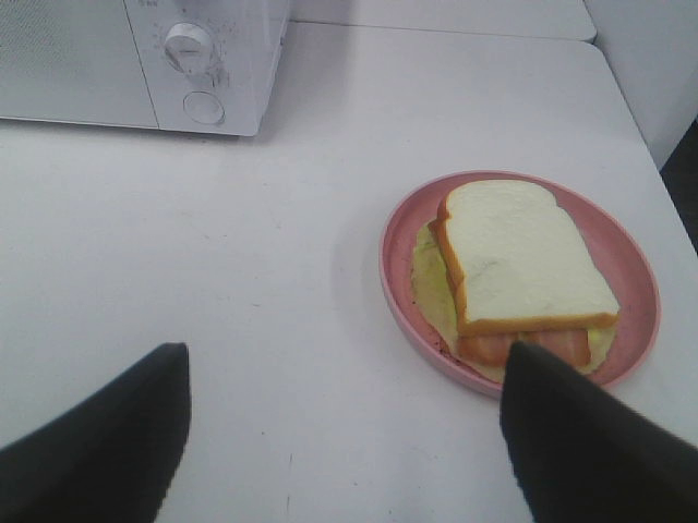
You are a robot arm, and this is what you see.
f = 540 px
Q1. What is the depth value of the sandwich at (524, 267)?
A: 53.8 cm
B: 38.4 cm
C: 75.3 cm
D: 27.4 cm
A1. B

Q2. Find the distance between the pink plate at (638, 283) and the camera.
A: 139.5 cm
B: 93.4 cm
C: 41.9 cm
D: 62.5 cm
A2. C

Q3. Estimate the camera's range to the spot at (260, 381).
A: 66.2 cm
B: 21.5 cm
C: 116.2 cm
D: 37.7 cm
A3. D

